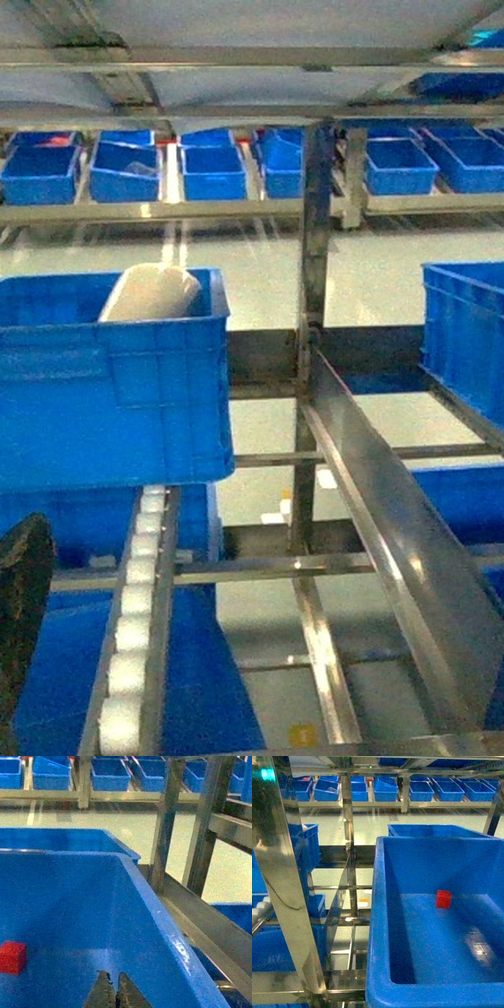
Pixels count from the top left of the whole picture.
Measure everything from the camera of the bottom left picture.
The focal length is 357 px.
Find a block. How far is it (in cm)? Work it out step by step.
Pixel: (10, 958)
Edge pixels: (11, 941), (11, 974)
Span in pixels = 974 − 941 = 33 px
Physical span ≈ 4.9 cm
Distance from the camera = focal length × physical span / span in pixels = 357 × 4.9 / 33 = 53.0 cm
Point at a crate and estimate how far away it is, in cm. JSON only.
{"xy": [165, 939], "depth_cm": 27.6}
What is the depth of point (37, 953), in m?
0.590
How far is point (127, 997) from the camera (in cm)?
8.6
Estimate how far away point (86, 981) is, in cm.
52.8
